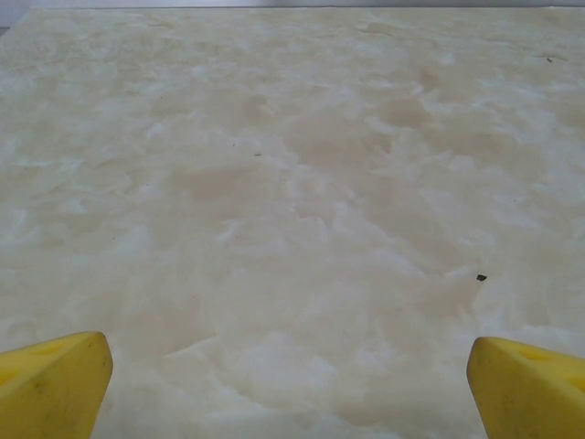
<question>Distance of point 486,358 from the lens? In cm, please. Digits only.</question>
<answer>8.7</answer>
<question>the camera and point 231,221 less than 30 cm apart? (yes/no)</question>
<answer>Yes</answer>
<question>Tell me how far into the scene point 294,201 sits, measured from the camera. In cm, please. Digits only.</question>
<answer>20.7</answer>
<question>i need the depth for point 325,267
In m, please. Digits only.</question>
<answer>0.179</answer>
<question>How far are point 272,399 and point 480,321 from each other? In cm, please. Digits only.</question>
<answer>9.8</answer>
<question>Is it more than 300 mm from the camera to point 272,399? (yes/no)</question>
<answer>No</answer>
